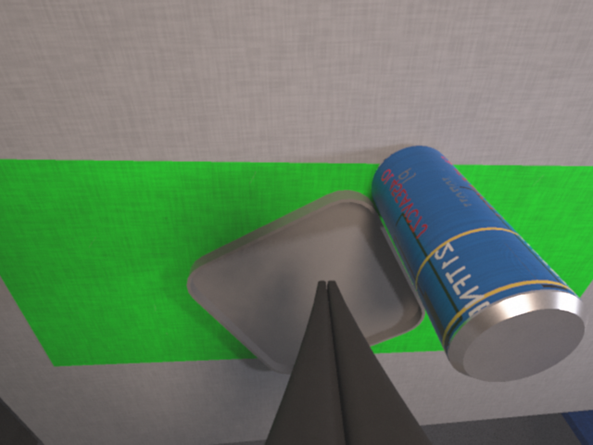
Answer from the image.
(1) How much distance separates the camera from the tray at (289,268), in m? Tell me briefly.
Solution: The tray at (289,268) is at a depth of 0.278 m.
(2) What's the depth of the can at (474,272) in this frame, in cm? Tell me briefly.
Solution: The distance from the camera to the can at (474,272) is 13.6 cm.
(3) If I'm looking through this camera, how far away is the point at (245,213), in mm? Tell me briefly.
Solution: In this image, the depth of the point at (245,213) is roughly 250 mm.
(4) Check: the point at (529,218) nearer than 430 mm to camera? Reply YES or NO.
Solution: YES.
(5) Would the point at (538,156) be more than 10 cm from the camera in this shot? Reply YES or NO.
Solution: YES.
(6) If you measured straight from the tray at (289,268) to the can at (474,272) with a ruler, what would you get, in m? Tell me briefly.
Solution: The distance of the tray at (289,268) from the can at (474,272) is about 0.161 m.
